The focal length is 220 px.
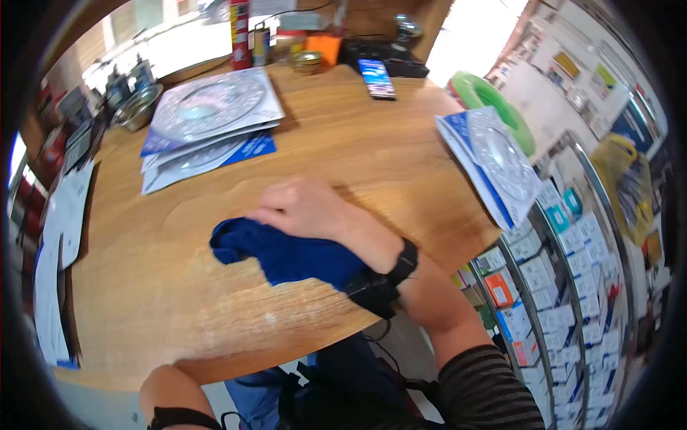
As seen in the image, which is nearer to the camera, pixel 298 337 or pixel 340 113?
pixel 298 337

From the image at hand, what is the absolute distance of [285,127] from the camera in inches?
15.91

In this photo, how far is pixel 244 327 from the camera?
9.22 inches

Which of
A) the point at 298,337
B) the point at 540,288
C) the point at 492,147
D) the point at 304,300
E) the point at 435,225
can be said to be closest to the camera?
the point at 298,337

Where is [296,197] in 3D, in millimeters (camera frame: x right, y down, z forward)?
(-50, -20, 224)

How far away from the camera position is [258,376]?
0.401m

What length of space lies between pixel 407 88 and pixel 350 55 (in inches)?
8.95

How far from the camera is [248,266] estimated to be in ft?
0.885

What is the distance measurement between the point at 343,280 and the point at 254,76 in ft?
1.589

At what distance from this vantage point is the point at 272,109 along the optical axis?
358 millimetres

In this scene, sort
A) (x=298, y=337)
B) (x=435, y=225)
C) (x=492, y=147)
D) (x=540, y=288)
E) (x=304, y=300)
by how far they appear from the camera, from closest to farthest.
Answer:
(x=298, y=337) < (x=304, y=300) < (x=435, y=225) < (x=492, y=147) < (x=540, y=288)

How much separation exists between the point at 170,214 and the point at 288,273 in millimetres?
225

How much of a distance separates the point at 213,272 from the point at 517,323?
1087 millimetres

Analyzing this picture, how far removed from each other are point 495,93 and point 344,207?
45.63 inches

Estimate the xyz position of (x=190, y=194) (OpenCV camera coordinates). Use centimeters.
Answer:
(-25.6, -3.7, 29.7)

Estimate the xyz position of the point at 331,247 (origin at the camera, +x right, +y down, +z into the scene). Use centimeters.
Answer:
(-1.8, 3.9, 28.0)

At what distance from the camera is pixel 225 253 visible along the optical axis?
0.262 metres

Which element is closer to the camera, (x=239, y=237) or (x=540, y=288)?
(x=239, y=237)

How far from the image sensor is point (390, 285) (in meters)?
0.235

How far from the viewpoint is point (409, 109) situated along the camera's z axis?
521 millimetres

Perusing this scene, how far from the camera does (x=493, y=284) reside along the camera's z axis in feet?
2.533

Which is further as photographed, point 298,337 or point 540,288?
point 540,288

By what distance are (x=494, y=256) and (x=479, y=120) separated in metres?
0.585
